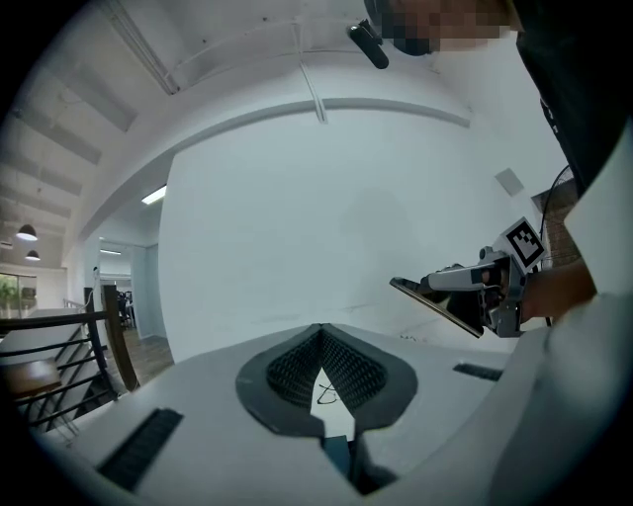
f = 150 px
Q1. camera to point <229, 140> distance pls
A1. 68.1 centimetres

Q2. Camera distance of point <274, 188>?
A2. 62.5 centimetres

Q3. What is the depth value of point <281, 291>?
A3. 56.5 centimetres

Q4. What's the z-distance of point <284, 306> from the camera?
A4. 55.6 centimetres

